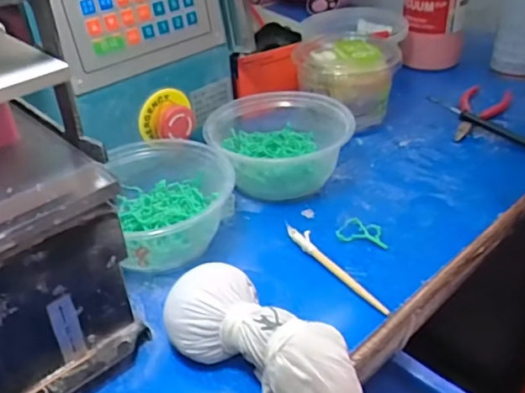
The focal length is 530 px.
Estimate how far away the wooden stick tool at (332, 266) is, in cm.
40.9
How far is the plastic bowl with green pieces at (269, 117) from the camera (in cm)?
50.9
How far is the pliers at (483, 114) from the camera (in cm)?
58.3
